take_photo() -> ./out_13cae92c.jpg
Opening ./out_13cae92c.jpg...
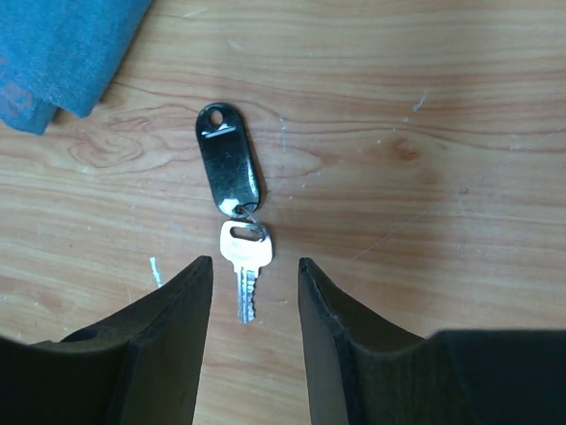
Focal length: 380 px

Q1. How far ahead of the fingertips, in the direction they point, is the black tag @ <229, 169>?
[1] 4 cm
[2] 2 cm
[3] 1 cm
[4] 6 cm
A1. [1] 4 cm

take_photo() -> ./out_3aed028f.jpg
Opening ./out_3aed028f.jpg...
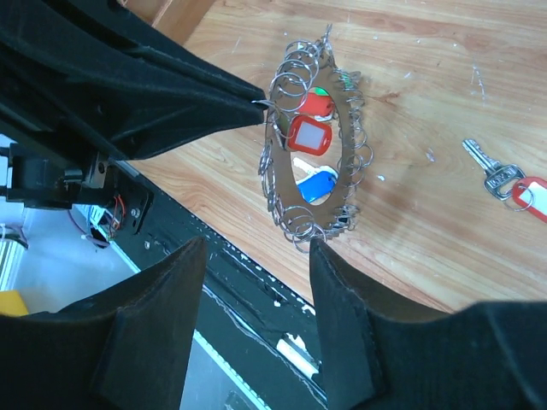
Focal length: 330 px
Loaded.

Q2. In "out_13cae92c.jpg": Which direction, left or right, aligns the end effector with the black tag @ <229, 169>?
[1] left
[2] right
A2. [1] left

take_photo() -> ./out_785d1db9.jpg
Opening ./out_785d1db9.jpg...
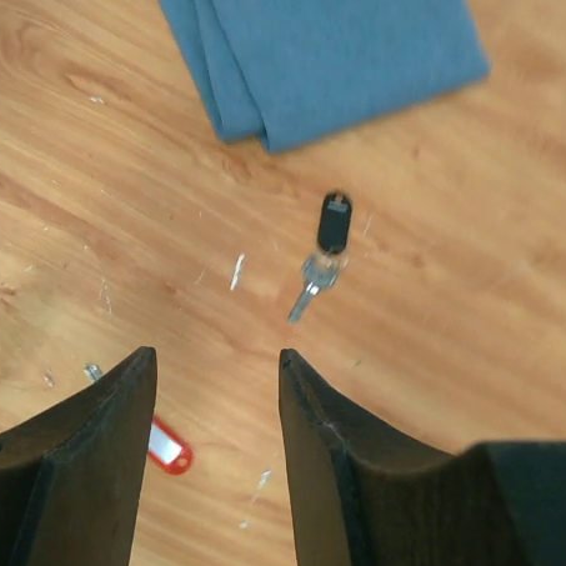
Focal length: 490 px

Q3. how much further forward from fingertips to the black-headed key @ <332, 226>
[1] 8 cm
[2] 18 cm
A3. [2] 18 cm

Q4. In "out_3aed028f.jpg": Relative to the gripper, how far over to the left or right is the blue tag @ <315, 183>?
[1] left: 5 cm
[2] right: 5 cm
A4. [2] right: 5 cm

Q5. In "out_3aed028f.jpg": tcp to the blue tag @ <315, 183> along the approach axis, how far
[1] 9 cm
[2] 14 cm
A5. [2] 14 cm

